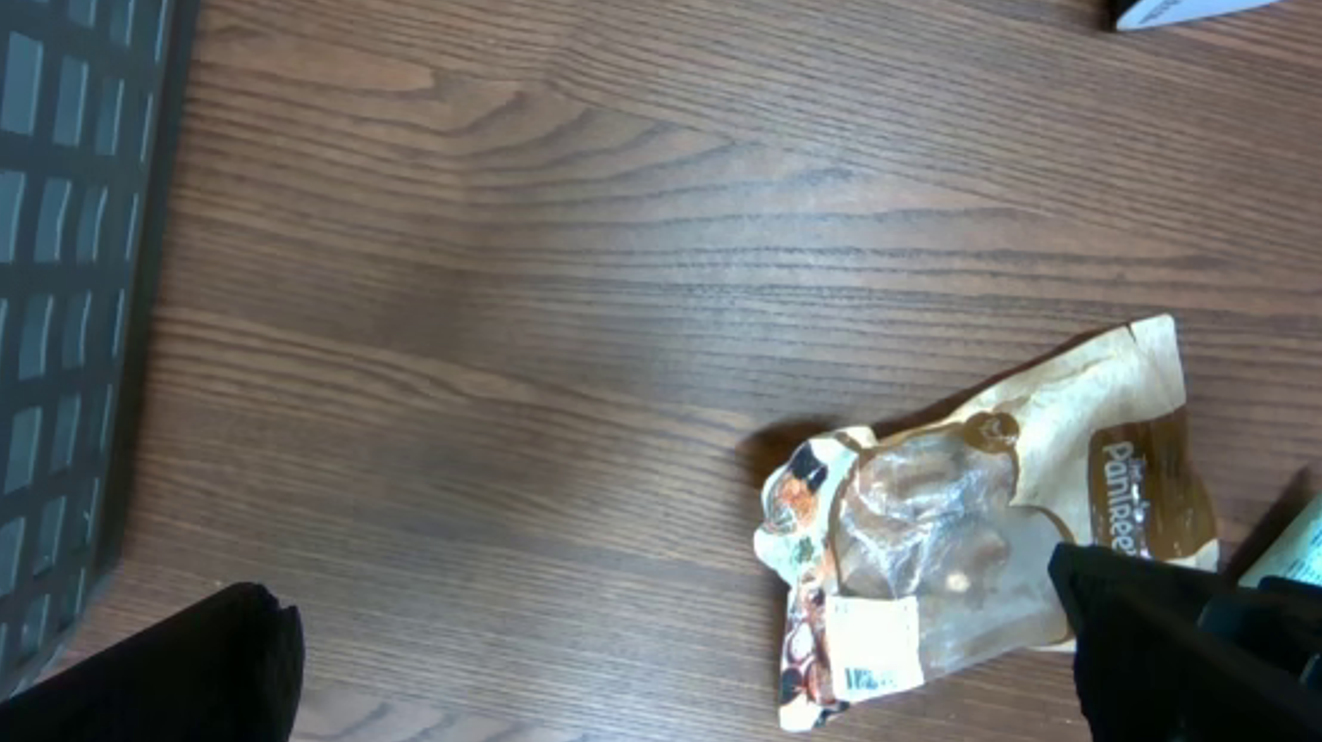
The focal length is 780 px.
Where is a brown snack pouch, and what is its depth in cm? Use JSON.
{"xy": [922, 518], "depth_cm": 32.9}
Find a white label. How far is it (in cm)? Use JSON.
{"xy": [867, 626], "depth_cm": 33.2}
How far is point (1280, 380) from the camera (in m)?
0.37
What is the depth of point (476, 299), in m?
0.34
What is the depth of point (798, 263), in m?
0.35
